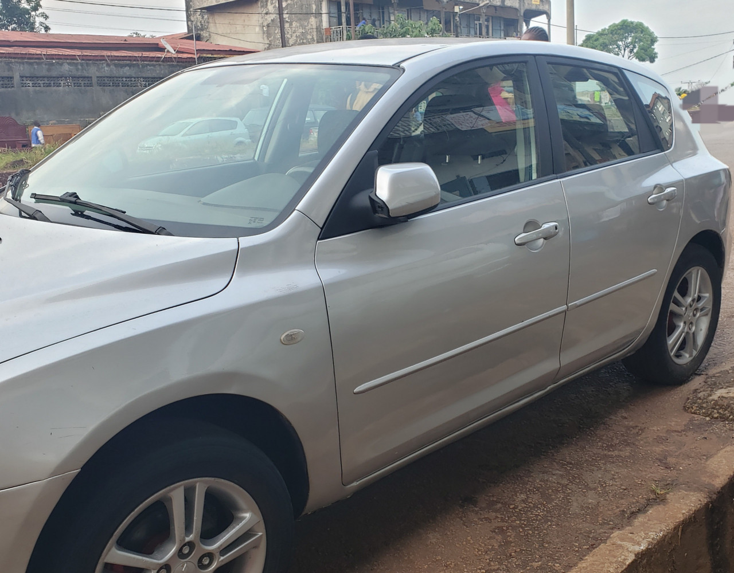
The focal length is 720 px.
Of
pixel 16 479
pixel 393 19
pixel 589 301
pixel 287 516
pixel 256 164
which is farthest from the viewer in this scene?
pixel 393 19

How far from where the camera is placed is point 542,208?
269cm

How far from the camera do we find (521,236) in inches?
101

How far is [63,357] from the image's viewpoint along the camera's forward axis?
5.14ft

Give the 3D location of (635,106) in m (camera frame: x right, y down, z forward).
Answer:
(1.25, -0.84, 3.38)

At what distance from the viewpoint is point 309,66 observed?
2.66 metres

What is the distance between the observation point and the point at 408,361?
2219mm

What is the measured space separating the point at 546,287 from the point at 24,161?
53.7 ft

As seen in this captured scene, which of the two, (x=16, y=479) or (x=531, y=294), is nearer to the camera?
(x=16, y=479)

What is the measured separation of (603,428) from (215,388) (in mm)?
2195

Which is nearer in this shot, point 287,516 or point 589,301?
point 287,516

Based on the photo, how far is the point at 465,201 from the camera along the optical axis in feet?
8.16

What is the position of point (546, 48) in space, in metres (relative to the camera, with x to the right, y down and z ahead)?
(0.74, -0.98, 3.00)

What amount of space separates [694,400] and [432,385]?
6.16ft

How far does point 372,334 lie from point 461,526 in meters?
0.93

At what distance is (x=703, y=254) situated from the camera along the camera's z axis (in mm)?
3580

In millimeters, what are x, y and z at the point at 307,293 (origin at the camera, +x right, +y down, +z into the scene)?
(-163, 18, 1990)

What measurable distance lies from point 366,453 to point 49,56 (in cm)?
2668

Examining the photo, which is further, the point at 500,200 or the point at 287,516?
the point at 500,200

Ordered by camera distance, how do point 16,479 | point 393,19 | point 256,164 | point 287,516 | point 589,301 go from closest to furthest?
point 16,479, point 287,516, point 256,164, point 589,301, point 393,19

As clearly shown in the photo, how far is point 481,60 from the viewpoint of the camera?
8.83ft

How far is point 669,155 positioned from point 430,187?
1817mm

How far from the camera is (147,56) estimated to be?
90.2 ft
